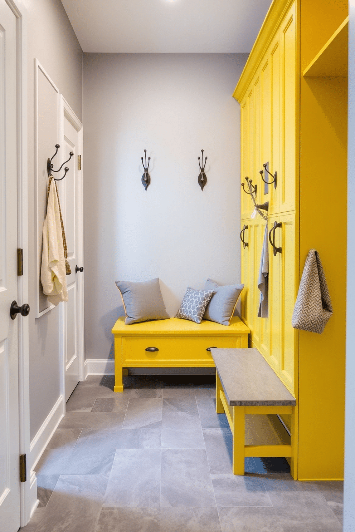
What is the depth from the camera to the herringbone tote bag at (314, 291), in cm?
189.0
